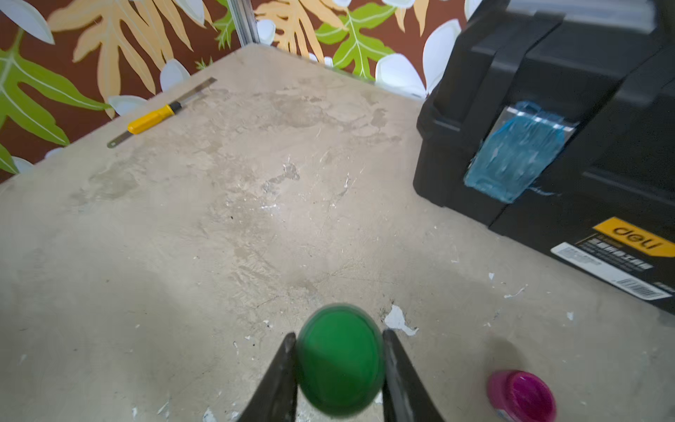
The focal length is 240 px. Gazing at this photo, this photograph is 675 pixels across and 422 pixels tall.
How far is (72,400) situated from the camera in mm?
208

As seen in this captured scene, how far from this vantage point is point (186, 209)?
12.35 inches

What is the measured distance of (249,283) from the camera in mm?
256

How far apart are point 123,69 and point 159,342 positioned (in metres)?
0.488

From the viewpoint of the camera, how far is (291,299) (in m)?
0.245

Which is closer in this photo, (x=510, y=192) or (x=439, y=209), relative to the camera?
(x=510, y=192)

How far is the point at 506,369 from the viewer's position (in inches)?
8.11

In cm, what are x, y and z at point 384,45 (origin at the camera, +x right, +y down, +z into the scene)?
(9.0, -28.7, 44.2)

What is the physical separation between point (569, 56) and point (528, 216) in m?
0.132

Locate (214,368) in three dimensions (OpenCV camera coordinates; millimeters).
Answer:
(-111, 134, 216)

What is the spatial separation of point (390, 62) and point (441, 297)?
0.408m

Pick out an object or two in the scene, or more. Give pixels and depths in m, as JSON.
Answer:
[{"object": "pink jar", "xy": [522, 398], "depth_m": 0.175}]

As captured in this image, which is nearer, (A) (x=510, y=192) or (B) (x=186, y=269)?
(A) (x=510, y=192)

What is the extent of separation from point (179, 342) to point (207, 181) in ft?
0.642

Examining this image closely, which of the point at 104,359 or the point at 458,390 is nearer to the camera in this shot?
the point at 458,390

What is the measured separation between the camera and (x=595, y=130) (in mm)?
154

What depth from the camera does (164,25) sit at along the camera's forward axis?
1.541 feet

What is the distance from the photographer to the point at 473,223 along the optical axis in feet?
0.929
